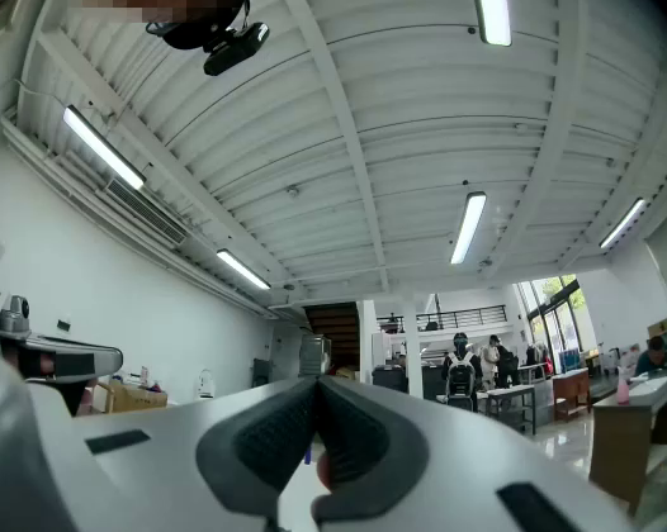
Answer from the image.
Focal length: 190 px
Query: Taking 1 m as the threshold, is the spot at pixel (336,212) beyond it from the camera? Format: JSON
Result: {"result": true}
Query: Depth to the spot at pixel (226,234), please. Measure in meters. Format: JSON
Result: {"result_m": 2.56}
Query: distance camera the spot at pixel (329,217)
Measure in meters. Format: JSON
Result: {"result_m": 2.37}
